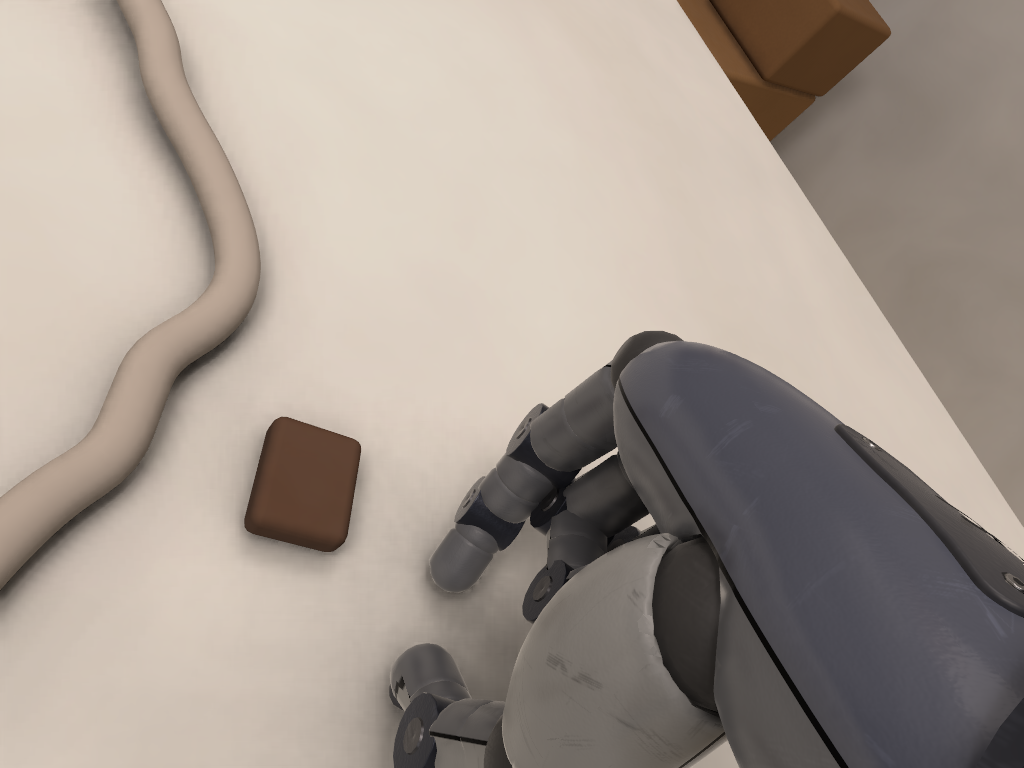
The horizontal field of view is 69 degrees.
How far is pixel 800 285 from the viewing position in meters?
0.424

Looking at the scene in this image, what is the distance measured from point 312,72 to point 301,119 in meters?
0.028

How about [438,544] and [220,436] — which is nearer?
[220,436]

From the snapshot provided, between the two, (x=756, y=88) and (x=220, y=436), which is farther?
(x=756, y=88)

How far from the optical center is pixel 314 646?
17.1 centimetres

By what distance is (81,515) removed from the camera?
15.7cm

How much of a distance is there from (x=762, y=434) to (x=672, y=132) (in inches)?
14.32

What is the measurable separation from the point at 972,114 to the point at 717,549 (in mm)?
2313

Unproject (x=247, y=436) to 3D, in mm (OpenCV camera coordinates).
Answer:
(-67, 13, 187)

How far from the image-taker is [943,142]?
2.000 meters

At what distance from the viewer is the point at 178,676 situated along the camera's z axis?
153 millimetres

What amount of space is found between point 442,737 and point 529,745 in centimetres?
3.7

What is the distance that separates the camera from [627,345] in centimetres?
14.7

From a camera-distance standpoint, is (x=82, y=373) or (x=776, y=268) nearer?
(x=82, y=373)

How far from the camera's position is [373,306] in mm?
233

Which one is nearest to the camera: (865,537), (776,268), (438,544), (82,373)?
(865,537)

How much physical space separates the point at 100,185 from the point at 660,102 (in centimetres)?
33.3

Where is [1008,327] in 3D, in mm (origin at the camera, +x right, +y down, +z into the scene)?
(1308, -149, 1948)

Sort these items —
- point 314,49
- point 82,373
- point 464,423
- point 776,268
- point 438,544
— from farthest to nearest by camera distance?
point 776,268 > point 314,49 > point 464,423 > point 438,544 > point 82,373

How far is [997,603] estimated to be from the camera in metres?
0.078

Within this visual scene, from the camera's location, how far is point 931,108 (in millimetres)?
2009

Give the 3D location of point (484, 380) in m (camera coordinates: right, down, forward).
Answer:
(-0.009, -0.001, 0.244)
